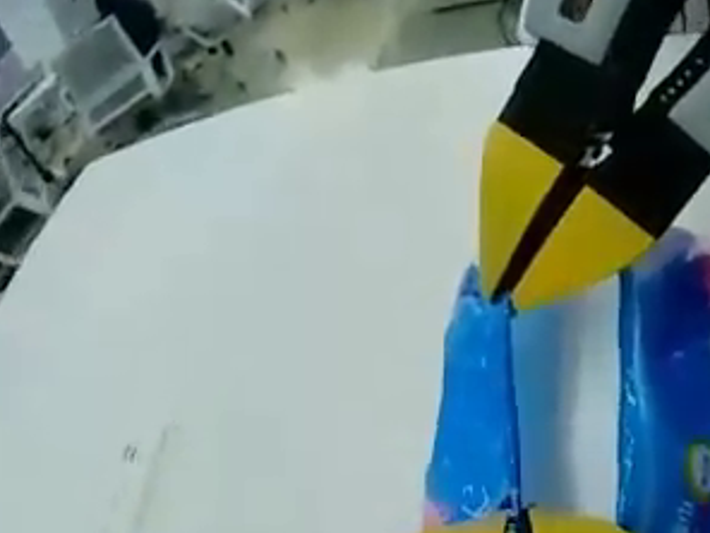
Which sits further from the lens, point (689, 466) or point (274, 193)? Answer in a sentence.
Point (274, 193) is further away.
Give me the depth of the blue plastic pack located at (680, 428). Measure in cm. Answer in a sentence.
The camera is 10.5 centimeters from the blue plastic pack located at (680, 428).
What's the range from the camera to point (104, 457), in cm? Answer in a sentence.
Its depth is about 38.2 centimeters.
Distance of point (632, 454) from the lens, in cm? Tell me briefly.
About 10.6 centimeters from the camera.
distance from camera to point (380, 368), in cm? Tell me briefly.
Around 31.5 centimeters.
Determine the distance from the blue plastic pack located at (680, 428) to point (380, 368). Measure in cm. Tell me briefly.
Around 22.1 centimeters, point to point.
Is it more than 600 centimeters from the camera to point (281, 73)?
No.
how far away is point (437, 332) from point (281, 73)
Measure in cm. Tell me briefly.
Straight line: 276.3 centimeters.
